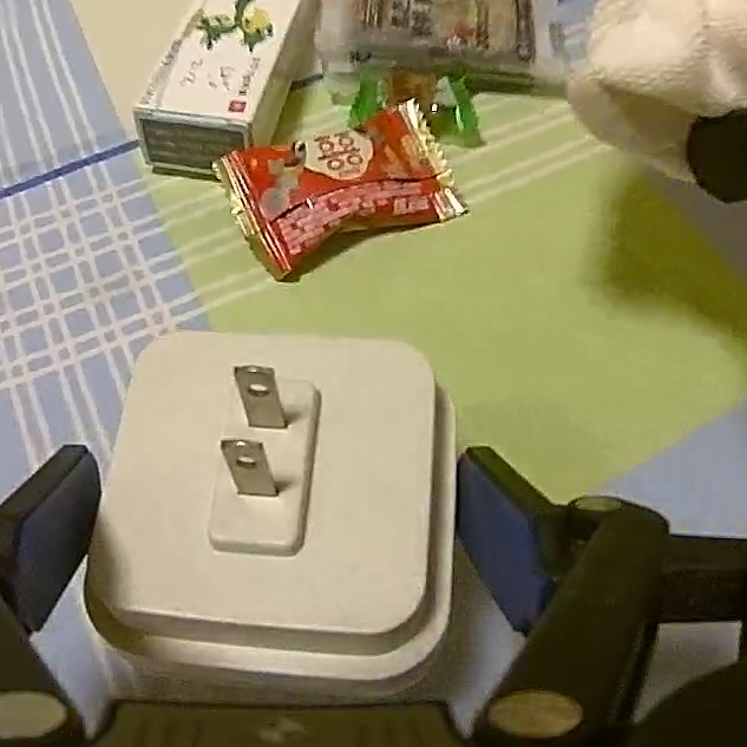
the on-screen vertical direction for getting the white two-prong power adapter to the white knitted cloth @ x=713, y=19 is up
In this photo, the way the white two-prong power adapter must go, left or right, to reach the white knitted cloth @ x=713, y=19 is right.
